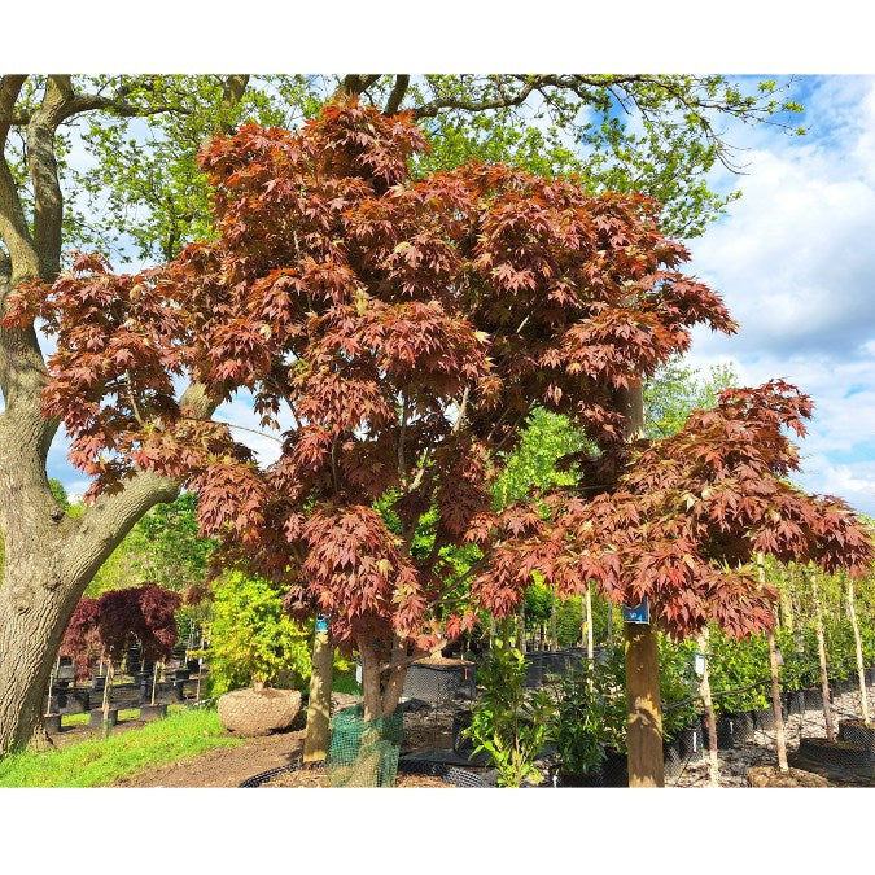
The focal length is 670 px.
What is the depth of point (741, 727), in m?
7.301
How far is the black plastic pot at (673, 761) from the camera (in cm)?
585.5
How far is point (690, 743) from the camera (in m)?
6.188
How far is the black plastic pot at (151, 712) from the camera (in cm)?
948.8
